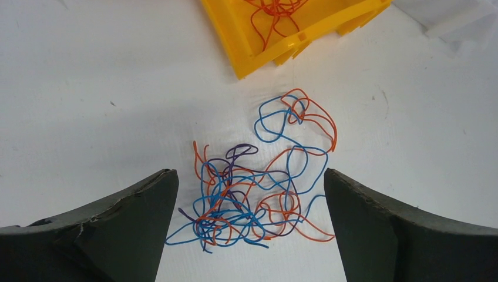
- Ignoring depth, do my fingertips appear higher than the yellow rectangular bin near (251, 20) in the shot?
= no
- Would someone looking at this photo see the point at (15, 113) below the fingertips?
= no
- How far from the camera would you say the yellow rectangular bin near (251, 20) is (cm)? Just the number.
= 28.7
